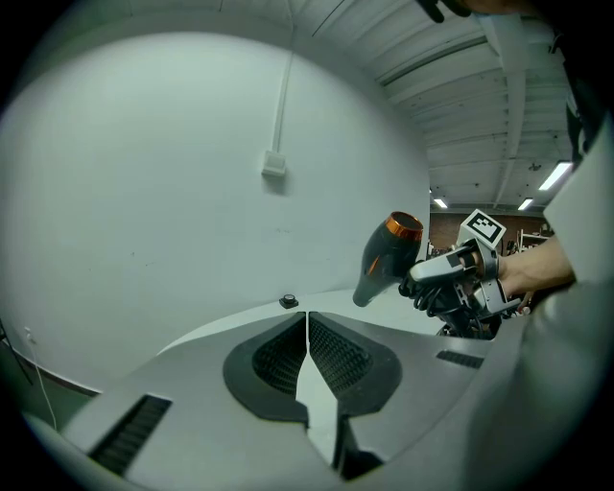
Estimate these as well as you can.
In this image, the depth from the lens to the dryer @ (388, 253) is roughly 193 millimeters.
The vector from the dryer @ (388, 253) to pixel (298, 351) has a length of 172 millimeters.
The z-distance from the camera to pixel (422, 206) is 1289 millimeters.
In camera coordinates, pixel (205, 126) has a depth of 369 millimeters.
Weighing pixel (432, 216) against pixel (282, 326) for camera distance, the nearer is pixel (282, 326).
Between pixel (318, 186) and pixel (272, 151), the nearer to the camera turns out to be pixel (272, 151).
